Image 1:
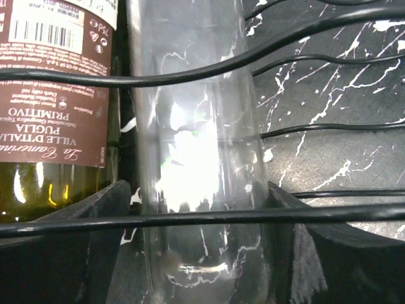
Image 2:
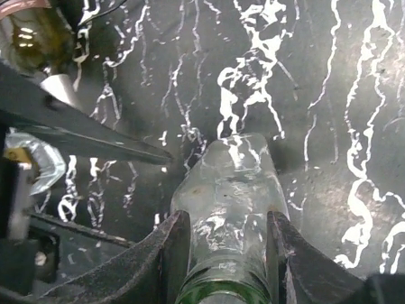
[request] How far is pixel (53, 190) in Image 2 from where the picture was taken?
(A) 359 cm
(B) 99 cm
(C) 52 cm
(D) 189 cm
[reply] (C)
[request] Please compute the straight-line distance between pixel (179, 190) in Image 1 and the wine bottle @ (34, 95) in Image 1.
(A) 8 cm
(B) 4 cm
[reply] (A)
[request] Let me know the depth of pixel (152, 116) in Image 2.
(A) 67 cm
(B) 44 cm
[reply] (B)
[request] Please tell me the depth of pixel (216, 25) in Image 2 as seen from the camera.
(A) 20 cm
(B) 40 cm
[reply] (B)
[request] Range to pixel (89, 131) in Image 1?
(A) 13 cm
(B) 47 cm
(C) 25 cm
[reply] (A)
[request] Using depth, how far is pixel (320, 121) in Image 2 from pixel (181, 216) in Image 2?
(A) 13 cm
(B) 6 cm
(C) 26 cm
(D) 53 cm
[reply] (C)
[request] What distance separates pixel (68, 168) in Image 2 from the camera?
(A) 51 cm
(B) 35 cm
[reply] (A)
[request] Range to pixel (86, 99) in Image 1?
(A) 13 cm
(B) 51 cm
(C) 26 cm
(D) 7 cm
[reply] (A)
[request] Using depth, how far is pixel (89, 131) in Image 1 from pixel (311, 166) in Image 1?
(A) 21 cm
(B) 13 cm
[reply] (B)
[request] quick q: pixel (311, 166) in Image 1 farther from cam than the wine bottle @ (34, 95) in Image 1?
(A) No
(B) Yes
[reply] (B)
